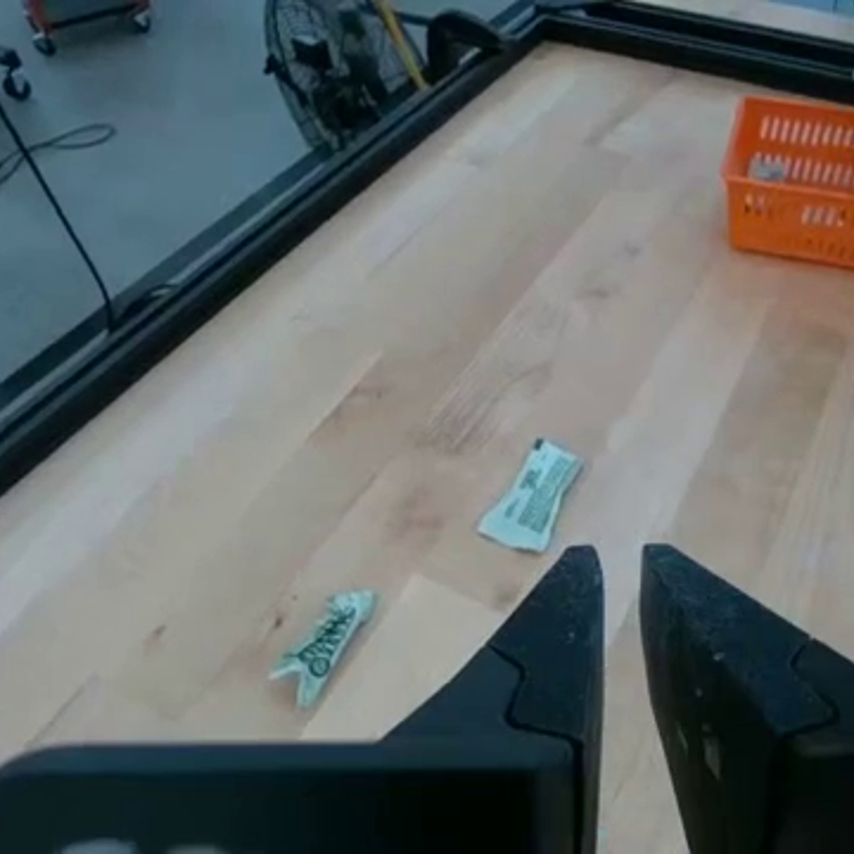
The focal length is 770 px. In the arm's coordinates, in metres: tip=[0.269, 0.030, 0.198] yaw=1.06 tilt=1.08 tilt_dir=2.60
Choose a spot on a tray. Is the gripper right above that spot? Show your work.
Tray: at (850, 202)
Going straight down, the gripper lands: below the picture
Error right in the picture: about 0.173 m
Error up in the picture: about 0.331 m
Picture right, in the arm's axes = (cos(yaw), sin(yaw)) = (cos(1.06), sin(1.06)) = (0.489, 0.872)
Picture up, in the arm's axes = (-sin(yaw), cos(yaw)) = (-0.872, 0.489)
Move = error right * picture right + error up * picture up = 0.173 * (0.489, 0.872) + 0.331 * (-0.872, 0.489) = (-0.204, 0.313) m
Target = tip + move = (0.269, 0.030) + (-0.204, 0.313) = (0.065, 0.343) m
Distance to move = sqrt((-0.204)^2 + 0.313^2) = 0.374 m
Lined up (within 0.02 m)? 0.374 >= 0.02, so no
